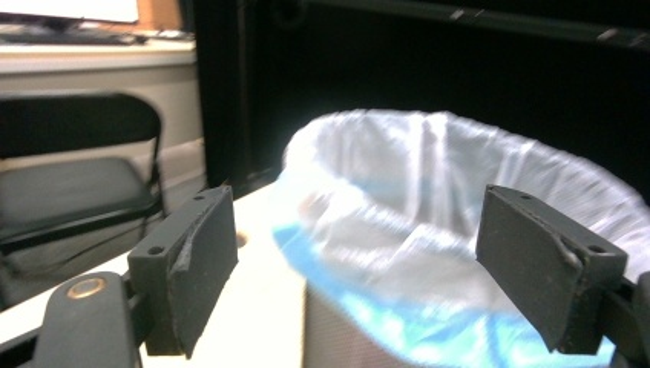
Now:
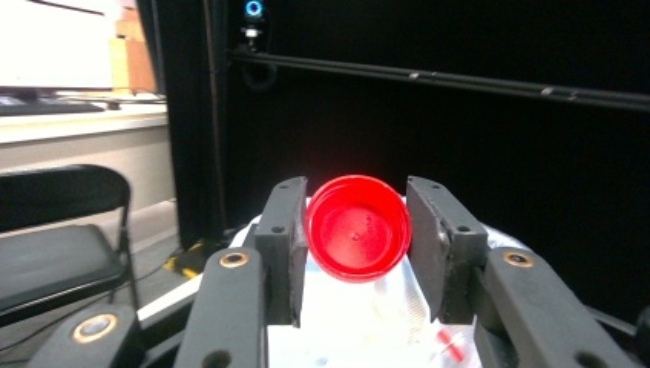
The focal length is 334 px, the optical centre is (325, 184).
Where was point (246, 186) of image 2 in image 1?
[270, 130]
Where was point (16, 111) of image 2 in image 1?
[45, 39]
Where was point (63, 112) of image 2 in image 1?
[91, 44]
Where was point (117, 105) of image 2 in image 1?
[144, 39]
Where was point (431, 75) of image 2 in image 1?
[475, 15]
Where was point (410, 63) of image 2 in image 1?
[453, 1]
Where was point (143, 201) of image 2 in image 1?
[173, 138]
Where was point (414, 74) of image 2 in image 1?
[456, 13]
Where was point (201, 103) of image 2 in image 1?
[228, 40]
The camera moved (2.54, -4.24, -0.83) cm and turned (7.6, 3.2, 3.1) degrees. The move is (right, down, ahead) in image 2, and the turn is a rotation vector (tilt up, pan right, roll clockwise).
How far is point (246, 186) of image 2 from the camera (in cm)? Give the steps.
Match in image 1: (270, 130)
Lens distortion: small
Corrected for the turn = (270, 130) rotated by (-7.6, -3.2, -3.1) degrees = (250, 178)
Disparity in y = 178 - 186 = -8 px, too small to triangulate
Depth by eye ~ 174.9 cm
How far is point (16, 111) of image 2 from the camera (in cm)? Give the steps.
Match in image 1: (45, 39)
Lens distortion: small
Corrected for the turn = (45, 39) rotated by (-7.6, -3.2, -3.1) degrees = (19, 99)
Disparity in y = 99 - 111 = -12 px
Pixels from centre = 99 - 184 = -85 px
Depth = (focal length * move down - pixels from centre * move ahead) / disparity = (334 * (-4.24) - (-85) * (-0.83)) / (-12) = (-1416.16 - 70.55) / (-12) = -1486.71 / (-12) = 123.9 cm
